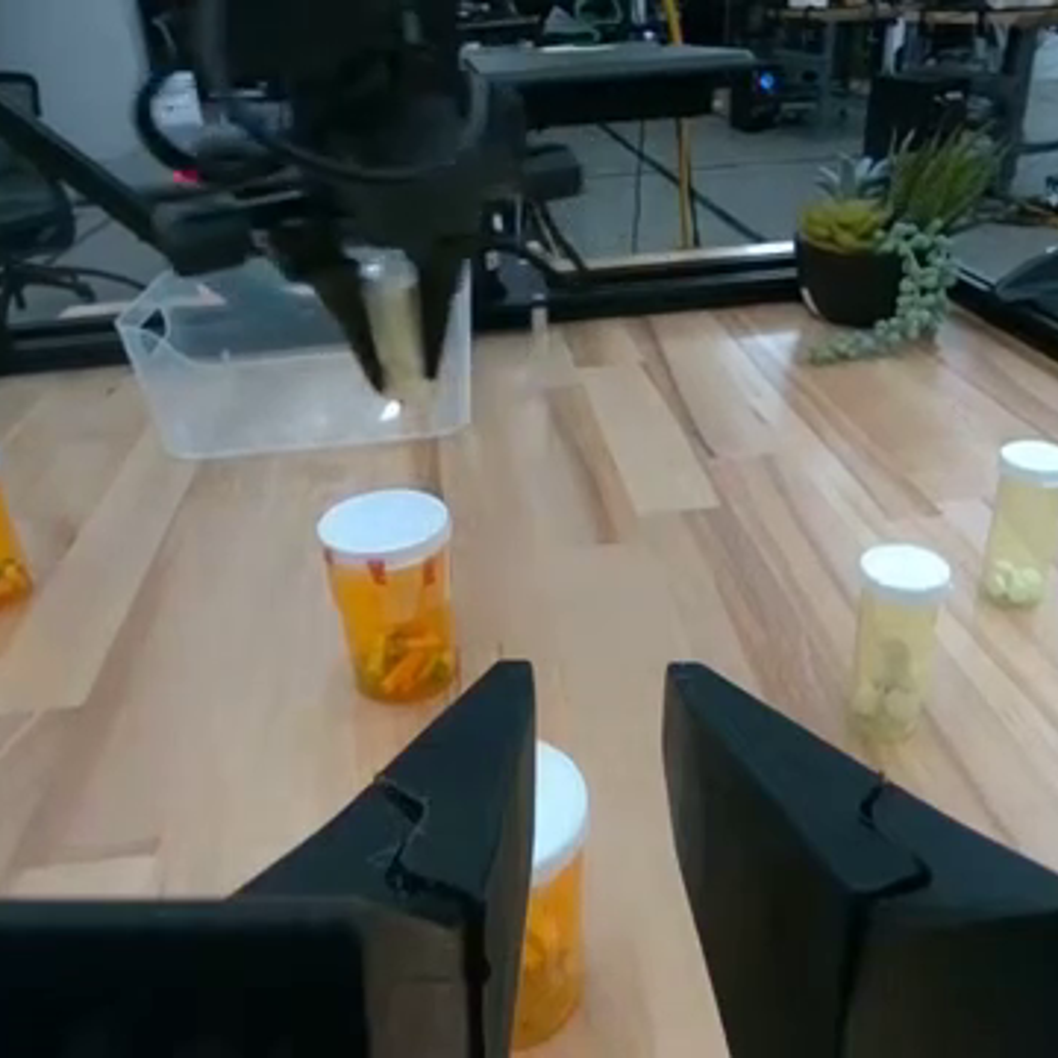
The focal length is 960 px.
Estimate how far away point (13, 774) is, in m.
0.327
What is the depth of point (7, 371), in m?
0.701
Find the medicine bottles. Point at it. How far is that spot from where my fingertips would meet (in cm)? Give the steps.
Where the fingertips would meet: at (617, 699), depth ≈ 10.9 cm
Medicine bottles: at (392, 598), depth ≈ 32.0 cm
Ahead = object depth - fingertip depth = 32.0 - 10.9 = 21.1 cm
Right of the fingertips ≈ -5.5 cm
Down from the fingertips ≈ 0.2 cm
Straight-line distance = √(ahead² + right² + down²) = √(21.1² + (-5.5)² + 0.2²) = 21.8 cm
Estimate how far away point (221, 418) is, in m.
0.540
